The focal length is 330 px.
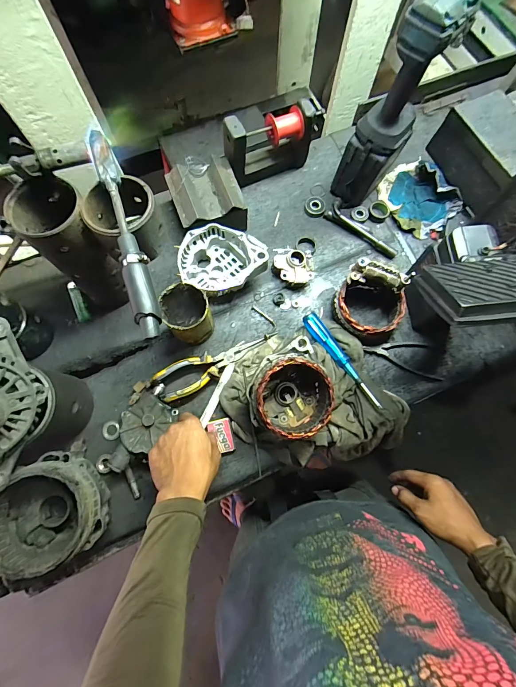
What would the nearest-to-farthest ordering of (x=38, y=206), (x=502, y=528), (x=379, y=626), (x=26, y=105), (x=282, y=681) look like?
1. (x=282, y=681)
2. (x=379, y=626)
3. (x=38, y=206)
4. (x=26, y=105)
5. (x=502, y=528)

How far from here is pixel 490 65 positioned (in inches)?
28.11

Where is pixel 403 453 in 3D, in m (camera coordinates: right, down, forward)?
(0.621, 0.467, 1.432)

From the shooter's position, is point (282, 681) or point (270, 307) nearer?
point (282, 681)

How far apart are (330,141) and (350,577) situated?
0.790 m

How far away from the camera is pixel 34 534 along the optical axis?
0.491 m

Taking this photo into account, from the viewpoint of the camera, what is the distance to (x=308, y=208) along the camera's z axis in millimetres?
669

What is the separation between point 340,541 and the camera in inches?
15.28

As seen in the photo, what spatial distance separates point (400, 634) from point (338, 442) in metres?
0.321

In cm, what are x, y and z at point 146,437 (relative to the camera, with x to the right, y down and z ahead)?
(-17.0, 14.3, 51.4)

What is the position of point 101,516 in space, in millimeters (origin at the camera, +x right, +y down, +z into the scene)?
(-219, 242, 476)

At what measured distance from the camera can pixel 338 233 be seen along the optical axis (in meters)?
0.664

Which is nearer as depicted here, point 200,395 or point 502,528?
point 200,395

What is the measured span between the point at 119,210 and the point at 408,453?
1454 mm

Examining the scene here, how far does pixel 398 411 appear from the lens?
569mm

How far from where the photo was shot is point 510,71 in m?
0.713

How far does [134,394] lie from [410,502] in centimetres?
47.7

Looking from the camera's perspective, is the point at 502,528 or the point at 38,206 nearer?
the point at 38,206

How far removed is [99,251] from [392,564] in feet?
1.689

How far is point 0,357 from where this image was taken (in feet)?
1.301

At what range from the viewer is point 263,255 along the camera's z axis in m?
0.554

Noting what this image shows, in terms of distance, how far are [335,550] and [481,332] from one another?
1.557 ft

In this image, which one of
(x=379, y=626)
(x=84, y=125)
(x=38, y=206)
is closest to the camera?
(x=379, y=626)
